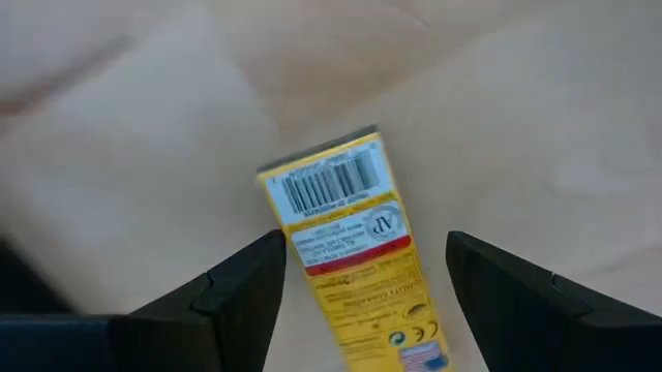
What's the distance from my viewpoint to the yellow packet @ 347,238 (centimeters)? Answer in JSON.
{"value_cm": 9.7}

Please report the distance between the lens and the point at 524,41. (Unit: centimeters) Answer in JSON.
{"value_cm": 8.9}

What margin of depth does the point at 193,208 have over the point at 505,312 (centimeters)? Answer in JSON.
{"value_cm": 3.5}

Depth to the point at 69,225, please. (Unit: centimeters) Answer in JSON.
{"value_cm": 11.2}

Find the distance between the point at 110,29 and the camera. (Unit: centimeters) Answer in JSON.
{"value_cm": 9.0}

